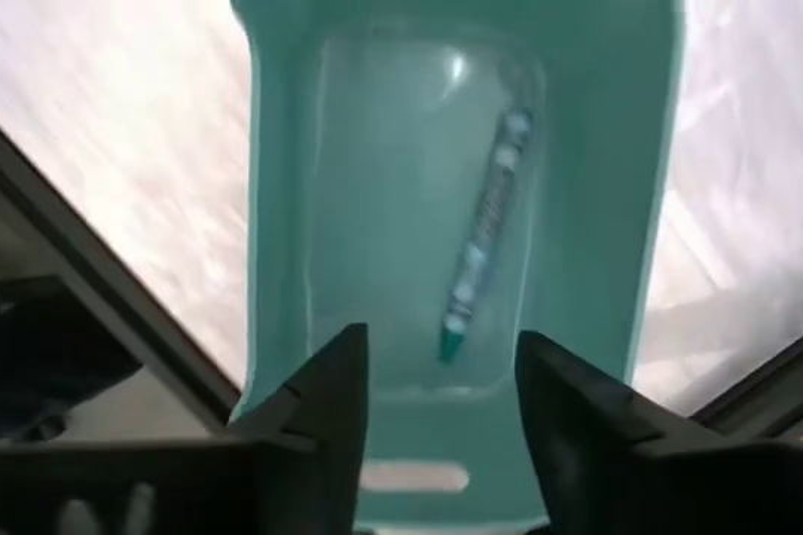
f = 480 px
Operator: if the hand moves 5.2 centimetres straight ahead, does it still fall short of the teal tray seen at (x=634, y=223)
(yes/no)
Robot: no
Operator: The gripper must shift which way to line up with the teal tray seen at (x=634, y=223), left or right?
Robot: right
